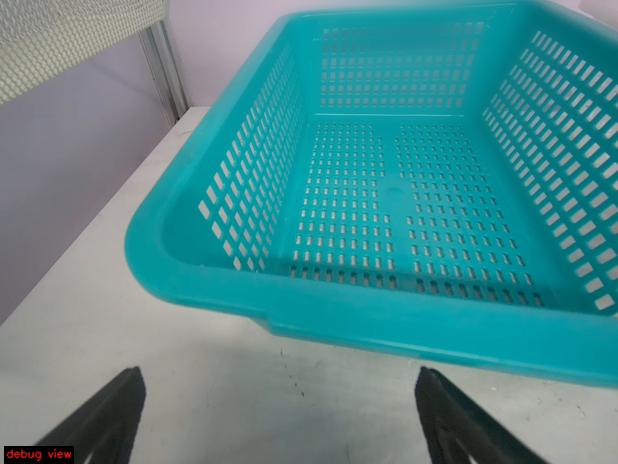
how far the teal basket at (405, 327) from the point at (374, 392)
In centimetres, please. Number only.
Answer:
10.4
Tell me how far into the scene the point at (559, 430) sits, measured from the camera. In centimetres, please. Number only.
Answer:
15.1
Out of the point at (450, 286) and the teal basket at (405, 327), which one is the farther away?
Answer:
point at (450, 286)
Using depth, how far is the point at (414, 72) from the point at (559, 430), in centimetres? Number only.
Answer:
32.0
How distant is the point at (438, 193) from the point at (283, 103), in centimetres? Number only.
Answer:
16.4
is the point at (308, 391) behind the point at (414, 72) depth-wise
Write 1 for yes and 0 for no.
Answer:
0
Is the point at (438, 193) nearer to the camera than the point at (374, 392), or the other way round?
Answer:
point at (374, 392)
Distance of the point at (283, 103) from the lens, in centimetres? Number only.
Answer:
26.5
